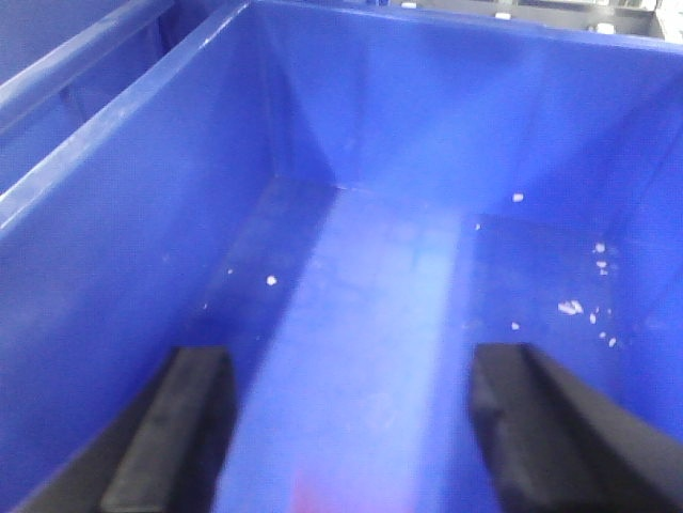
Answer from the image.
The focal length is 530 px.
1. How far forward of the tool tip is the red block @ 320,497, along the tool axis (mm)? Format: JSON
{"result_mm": 131}
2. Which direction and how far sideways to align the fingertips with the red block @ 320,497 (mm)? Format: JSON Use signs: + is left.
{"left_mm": 11}
